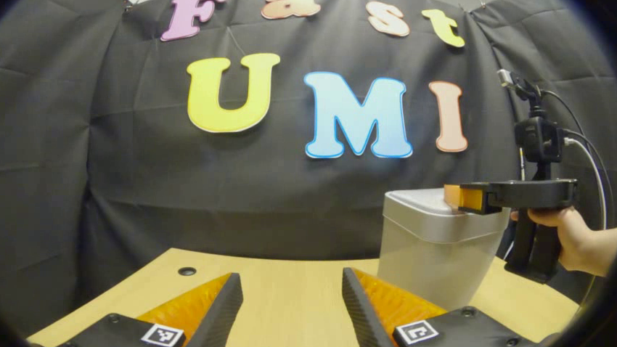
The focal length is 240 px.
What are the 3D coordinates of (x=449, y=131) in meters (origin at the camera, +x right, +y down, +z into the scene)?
(0.596, -0.198, 0.829)

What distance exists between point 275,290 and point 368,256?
404 mm

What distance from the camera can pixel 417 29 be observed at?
2.688 feet

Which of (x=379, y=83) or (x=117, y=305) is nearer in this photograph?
(x=117, y=305)

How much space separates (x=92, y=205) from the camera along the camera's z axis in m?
0.681

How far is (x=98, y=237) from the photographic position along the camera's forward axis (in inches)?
27.11

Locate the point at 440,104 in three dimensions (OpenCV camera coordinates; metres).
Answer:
(0.558, -0.320, 0.821)

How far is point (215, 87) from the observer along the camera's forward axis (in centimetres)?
73.1

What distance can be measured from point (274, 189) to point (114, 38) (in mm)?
1192

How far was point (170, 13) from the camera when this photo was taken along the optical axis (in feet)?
2.260

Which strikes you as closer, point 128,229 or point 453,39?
point 128,229

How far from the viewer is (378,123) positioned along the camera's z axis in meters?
0.785

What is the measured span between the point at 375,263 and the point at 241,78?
2.834 feet

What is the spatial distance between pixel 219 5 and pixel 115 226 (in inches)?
47.43

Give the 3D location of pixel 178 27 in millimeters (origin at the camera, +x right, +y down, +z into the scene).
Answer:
(-544, -731, 702)

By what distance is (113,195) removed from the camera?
2.293ft

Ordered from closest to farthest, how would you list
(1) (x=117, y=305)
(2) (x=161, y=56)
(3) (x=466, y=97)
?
(1) (x=117, y=305) → (2) (x=161, y=56) → (3) (x=466, y=97)

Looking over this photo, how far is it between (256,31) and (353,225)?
36.20 inches

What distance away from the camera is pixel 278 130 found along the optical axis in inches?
30.05

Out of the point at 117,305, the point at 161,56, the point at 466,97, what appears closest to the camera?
the point at 117,305

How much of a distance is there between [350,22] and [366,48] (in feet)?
0.542

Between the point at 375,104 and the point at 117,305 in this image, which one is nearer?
the point at 117,305

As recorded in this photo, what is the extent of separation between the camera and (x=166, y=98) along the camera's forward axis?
71.6cm
